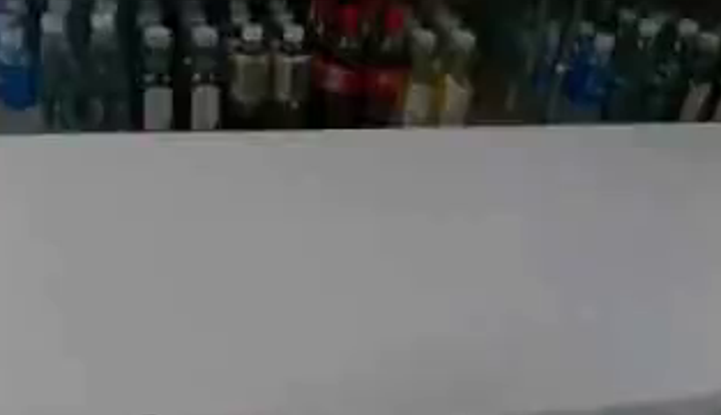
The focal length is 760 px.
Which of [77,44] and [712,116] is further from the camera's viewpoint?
[712,116]

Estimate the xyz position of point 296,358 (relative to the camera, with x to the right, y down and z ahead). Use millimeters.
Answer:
(-25, 57, 285)

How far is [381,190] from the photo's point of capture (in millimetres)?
400

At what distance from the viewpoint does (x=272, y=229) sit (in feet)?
1.164

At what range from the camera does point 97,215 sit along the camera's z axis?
34.2 centimetres

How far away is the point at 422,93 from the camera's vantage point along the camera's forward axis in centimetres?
131.2

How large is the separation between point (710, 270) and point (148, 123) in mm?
954

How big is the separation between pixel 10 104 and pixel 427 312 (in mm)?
980

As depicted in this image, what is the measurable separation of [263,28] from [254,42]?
0.063 metres

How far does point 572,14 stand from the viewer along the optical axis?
119.3 centimetres

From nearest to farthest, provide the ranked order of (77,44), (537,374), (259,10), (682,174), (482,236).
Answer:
(537,374) < (482,236) < (682,174) < (77,44) < (259,10)

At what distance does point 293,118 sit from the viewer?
4.105 ft

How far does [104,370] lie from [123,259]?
0.067m

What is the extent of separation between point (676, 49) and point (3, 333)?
1.391 meters

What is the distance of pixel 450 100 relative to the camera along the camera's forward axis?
1.337 m

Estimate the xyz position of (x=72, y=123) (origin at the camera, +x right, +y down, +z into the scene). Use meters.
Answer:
(-0.450, -0.132, 1.149)

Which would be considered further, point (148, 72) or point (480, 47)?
point (480, 47)

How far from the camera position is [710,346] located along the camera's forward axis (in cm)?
33.2

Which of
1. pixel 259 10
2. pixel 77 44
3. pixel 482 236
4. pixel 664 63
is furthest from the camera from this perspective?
pixel 664 63

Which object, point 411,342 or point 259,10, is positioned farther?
point 259,10

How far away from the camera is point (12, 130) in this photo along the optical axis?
1.123 m

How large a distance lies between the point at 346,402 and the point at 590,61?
4.051 ft

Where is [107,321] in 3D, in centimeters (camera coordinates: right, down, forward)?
(-9.9, 4.4, 28.4)
